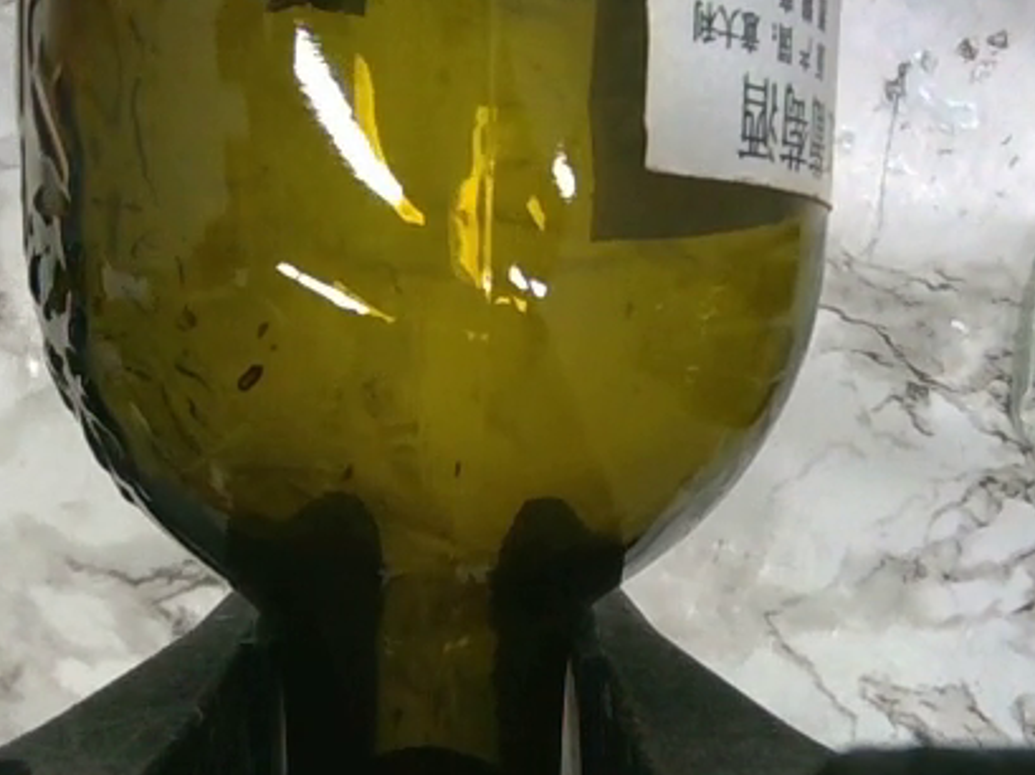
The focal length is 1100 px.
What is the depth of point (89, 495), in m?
0.27
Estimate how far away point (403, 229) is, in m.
0.09
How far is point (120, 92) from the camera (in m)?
0.09
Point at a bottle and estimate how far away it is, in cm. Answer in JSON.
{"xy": [426, 74], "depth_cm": 8.4}
